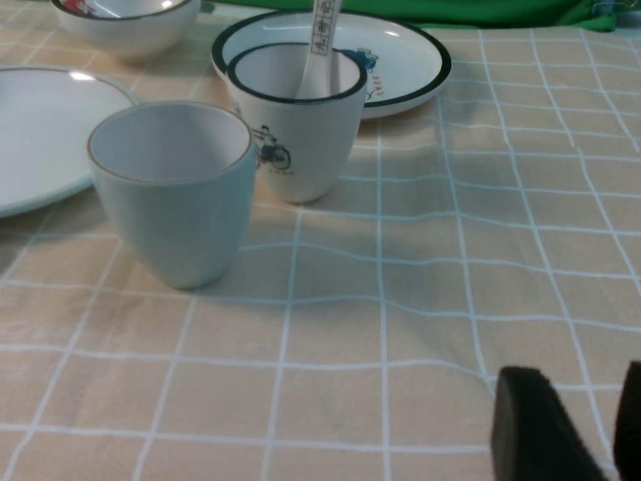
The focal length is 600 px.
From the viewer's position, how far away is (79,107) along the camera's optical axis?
0.434m

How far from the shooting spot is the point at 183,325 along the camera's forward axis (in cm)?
29.8

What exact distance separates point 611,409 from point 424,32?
0.378m

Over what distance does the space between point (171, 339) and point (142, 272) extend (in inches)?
1.98

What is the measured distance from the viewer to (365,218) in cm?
36.6

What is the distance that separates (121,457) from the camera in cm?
24.5

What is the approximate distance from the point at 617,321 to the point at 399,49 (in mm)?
322

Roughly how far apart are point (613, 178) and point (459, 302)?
0.176 m

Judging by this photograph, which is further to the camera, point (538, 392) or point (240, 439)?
point (240, 439)

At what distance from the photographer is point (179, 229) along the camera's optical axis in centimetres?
27.6

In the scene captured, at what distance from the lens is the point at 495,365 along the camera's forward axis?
11.07 inches

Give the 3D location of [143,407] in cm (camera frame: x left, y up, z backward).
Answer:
(7.5, -7.1, -26.3)

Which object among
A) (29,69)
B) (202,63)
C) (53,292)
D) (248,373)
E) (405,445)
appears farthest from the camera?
(202,63)

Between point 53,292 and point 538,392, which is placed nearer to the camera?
point 538,392

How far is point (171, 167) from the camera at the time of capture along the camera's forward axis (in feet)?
1.051

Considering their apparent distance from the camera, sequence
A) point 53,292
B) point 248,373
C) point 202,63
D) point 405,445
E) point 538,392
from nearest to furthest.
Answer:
point 538,392, point 405,445, point 248,373, point 53,292, point 202,63

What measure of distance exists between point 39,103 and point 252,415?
0.295m

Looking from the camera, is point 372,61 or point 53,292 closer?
point 53,292

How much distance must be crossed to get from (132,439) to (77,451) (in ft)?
0.068

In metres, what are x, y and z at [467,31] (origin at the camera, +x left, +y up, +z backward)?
(-0.145, 0.206, -0.593)

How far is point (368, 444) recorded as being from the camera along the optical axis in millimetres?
250

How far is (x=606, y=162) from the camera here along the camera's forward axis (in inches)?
16.58

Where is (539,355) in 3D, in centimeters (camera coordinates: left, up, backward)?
(-10.6, -5.6, -28.6)
